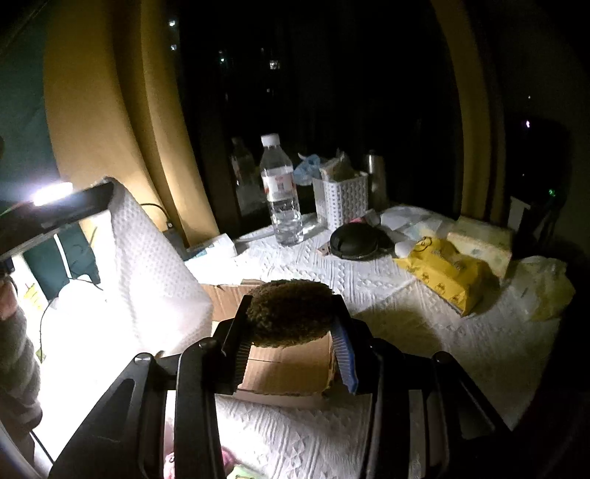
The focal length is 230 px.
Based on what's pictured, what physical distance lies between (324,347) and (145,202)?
0.40m

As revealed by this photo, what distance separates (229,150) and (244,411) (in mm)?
492

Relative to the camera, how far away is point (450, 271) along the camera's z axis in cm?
25.4

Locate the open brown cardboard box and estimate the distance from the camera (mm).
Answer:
(288, 372), 227 mm

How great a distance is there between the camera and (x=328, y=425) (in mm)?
169

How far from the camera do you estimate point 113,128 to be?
10.50 inches

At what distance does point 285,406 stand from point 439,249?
294 mm

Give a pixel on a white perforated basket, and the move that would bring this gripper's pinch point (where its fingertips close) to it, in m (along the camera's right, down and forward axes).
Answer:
(344, 200), offset (0.107, -0.119, 0.328)

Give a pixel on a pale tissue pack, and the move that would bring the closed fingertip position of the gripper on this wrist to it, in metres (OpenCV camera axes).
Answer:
(479, 243), offset (0.289, -0.034, 0.135)

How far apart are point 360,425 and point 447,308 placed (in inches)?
7.95

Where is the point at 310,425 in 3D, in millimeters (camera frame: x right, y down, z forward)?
(18, 184, 171)

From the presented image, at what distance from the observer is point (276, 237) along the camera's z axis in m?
0.48

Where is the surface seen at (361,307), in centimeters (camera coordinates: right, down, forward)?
(9.8, 9.4, 30.0)

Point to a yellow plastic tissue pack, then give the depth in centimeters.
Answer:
(446, 275), 25.4 centimeters

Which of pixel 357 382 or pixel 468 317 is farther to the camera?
pixel 468 317

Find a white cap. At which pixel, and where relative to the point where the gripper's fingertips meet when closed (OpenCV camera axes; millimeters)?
(270, 140), offset (-40, -216, 249)

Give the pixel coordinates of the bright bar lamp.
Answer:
[51,193]

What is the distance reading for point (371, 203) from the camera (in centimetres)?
51.0

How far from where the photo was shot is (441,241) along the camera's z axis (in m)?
0.30

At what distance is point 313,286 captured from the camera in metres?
0.12

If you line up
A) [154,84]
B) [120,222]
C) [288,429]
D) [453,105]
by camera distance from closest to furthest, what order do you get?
[120,222] < [288,429] < [154,84] < [453,105]

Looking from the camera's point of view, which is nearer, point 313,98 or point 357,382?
point 357,382

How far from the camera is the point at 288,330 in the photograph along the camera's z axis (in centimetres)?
10.5
